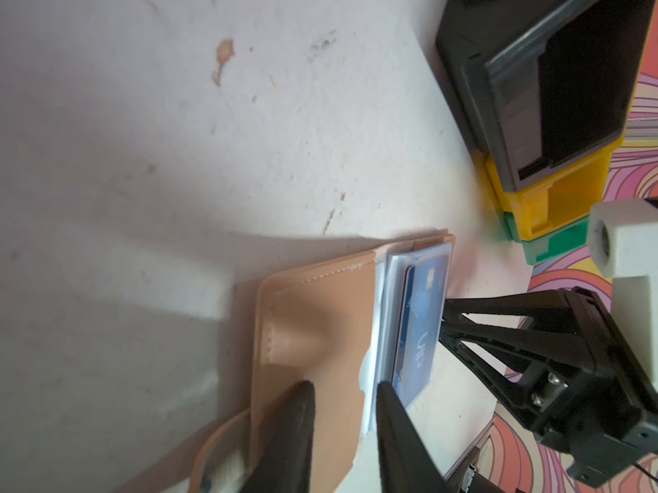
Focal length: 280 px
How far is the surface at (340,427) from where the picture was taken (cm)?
12.1 cm
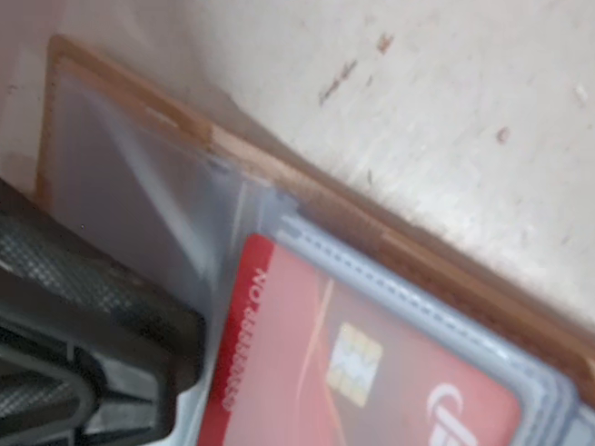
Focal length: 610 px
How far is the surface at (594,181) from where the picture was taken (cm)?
7.6 cm
